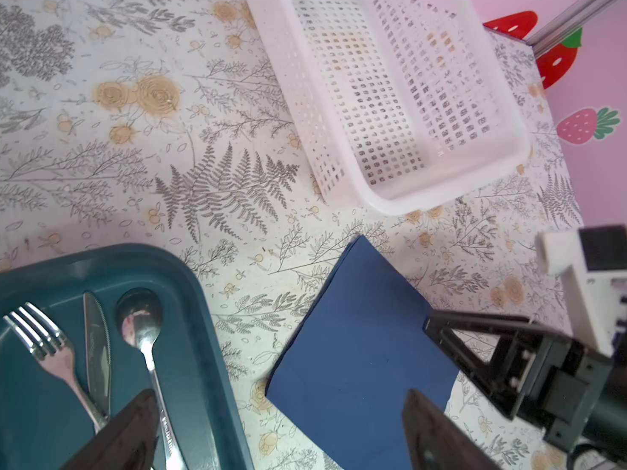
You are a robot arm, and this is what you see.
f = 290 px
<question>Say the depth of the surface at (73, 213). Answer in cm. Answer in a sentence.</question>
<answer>The surface at (73, 213) is at a depth of 22.6 centimetres.</answer>
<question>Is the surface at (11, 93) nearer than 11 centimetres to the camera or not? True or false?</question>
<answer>false</answer>
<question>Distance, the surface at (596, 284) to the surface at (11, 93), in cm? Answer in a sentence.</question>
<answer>Measured point to point, the surface at (596, 284) and the surface at (11, 93) are 49.2 centimetres apart.</answer>
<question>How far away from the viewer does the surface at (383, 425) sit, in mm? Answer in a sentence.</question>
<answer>The camera is separated from the surface at (383, 425) by 312 millimetres.</answer>
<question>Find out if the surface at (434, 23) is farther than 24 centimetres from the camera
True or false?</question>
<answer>true</answer>
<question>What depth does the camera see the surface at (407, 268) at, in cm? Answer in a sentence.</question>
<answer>Relative to the camera, the surface at (407, 268) sits at a depth of 38.1 centimetres.</answer>
